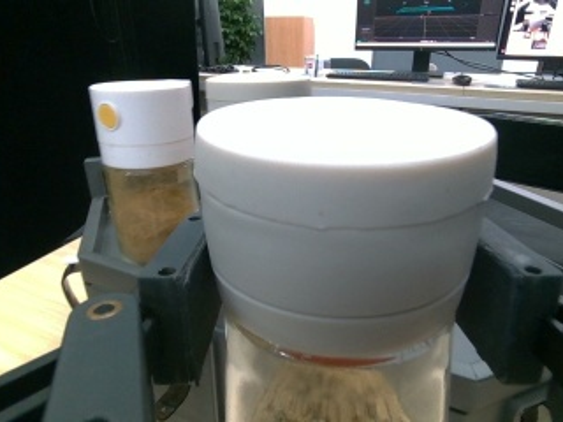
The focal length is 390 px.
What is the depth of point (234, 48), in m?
3.748
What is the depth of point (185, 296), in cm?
7.2
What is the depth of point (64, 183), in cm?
153.7
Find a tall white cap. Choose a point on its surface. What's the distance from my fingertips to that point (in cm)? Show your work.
Where the fingertips would meet: pixel (326, 233), depth ≈ 11.2 cm
Tall white cap: pixel (143, 118), depth ≈ 22.7 cm
Ahead = object depth - fingertip depth = 22.7 - 11.2 = 11.5 cm
Right of the fingertips ≈ -9.9 cm
Down from the fingertips ≈ -6.2 cm
Total distance = √(ahead² + right² + down²) = √(11.5² + (-9.9)² + (-6.2)²) = 16.4 cm
